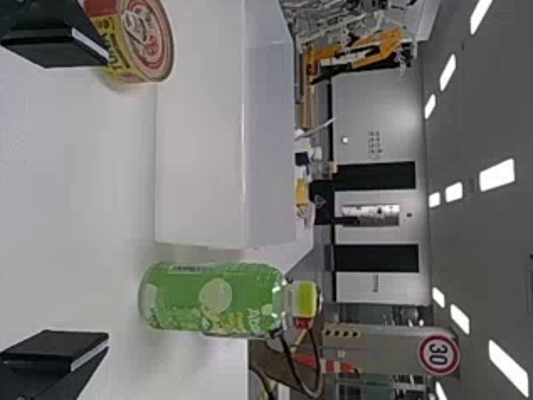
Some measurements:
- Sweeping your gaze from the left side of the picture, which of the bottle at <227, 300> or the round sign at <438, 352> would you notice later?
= the round sign
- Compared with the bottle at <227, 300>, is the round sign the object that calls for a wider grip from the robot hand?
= yes
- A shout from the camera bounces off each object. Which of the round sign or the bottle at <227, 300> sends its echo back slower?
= the round sign
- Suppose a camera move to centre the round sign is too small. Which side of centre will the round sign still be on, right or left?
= right
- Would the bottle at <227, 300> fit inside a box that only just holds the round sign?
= yes
